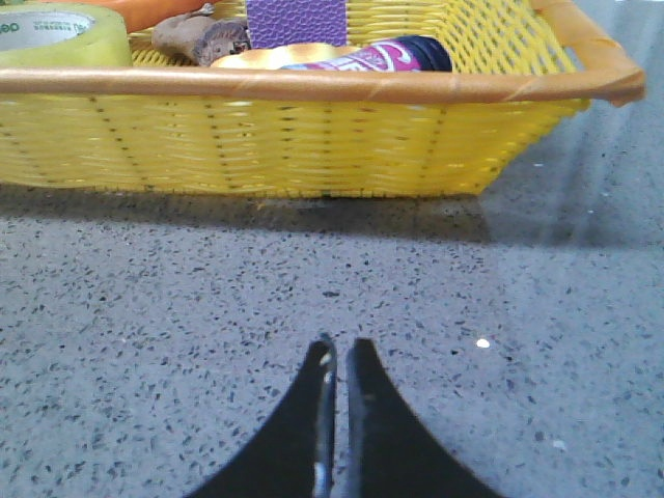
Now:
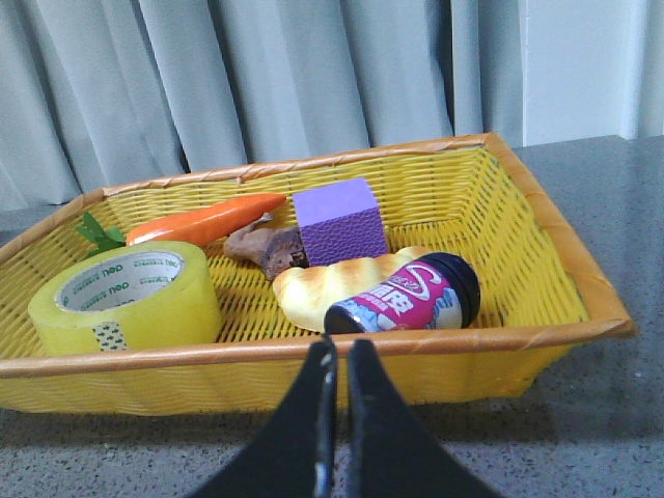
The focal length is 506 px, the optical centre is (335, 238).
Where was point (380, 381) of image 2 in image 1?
on the gripper
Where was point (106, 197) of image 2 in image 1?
out of view
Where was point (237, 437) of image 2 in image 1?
[147, 217]
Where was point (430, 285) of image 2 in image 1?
[396, 63]
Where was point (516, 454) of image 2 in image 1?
[465, 252]
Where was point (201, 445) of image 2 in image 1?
[103, 222]
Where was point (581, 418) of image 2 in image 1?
[540, 226]
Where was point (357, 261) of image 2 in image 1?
[311, 45]
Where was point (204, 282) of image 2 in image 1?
[118, 47]
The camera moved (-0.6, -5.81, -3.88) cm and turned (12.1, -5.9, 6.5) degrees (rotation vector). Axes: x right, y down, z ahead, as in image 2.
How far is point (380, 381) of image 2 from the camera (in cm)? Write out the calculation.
Match in image 1: it moves with the camera, so can't triangulate
Depth: about 9.1 cm
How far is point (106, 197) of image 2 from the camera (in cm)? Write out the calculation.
Match in image 1: out of view, so can't triangulate
Depth: about 51.0 cm
